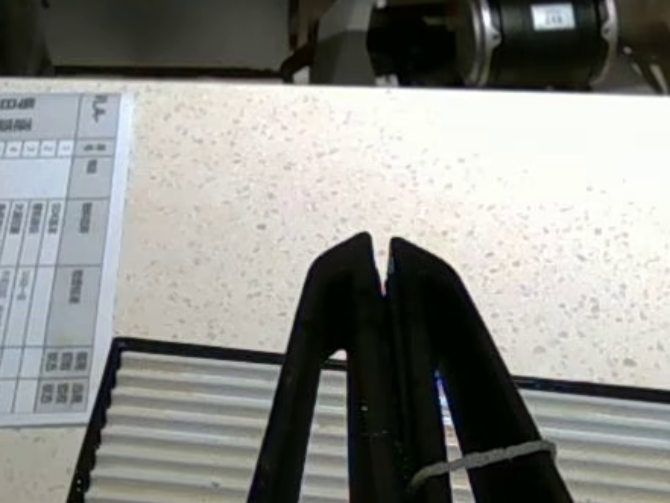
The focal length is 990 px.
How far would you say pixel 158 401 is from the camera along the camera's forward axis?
0.212 meters

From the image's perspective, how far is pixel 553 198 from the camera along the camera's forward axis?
1.602ft

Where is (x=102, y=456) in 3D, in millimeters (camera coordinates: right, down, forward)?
(-48, 43, 202)

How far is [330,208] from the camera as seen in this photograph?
0.474 meters

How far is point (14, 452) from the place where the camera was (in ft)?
1.213

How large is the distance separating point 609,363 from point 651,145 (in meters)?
0.149

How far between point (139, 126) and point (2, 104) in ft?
0.242

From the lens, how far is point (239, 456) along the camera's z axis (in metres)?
0.205

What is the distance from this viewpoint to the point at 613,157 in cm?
51.0

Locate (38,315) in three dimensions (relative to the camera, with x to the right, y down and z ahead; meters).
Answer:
(-0.126, 0.027, 0.416)

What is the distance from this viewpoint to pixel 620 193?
1.615 ft

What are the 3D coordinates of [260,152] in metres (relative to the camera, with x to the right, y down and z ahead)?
(-0.037, -0.049, 0.498)

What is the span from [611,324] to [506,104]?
0.496 feet

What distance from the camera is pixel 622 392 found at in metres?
0.221

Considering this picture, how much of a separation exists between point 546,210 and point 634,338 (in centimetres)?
8.1

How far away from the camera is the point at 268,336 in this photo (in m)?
0.418
